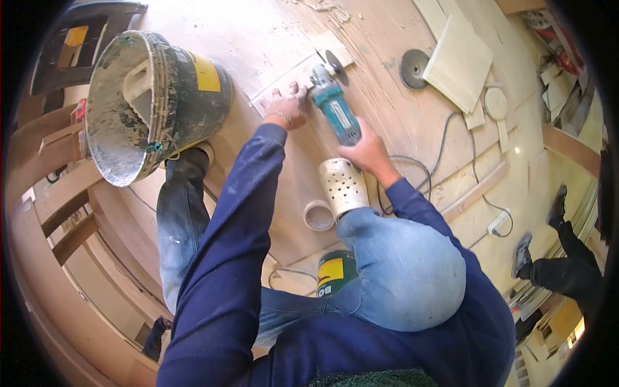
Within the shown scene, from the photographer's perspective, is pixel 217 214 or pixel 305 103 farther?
pixel 305 103

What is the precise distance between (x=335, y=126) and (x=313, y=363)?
0.42 metres

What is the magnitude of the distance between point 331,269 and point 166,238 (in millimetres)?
482

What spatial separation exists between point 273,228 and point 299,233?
0.09 meters

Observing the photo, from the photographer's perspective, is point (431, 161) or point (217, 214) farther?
point (431, 161)

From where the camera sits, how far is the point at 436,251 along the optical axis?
0.541 ft

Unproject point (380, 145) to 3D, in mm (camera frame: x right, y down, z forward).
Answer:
(149, -107, 402)

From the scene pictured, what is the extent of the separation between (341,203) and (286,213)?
0.19 m

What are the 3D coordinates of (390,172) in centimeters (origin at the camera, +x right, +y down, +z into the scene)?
(16.1, -4.6, 38.3)

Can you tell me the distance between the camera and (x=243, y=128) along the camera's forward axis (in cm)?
52.1

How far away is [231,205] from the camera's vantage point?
228 millimetres

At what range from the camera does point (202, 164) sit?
48.3 cm

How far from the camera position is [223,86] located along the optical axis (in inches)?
16.06

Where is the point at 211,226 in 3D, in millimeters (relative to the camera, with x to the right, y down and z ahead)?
(-117, 37, 214)

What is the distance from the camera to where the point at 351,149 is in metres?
0.42

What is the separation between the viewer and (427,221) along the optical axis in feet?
1.09

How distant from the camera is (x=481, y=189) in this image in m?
0.55

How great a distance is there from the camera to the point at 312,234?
636 mm

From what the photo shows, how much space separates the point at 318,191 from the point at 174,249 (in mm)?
421

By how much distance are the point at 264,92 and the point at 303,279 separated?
0.70 metres
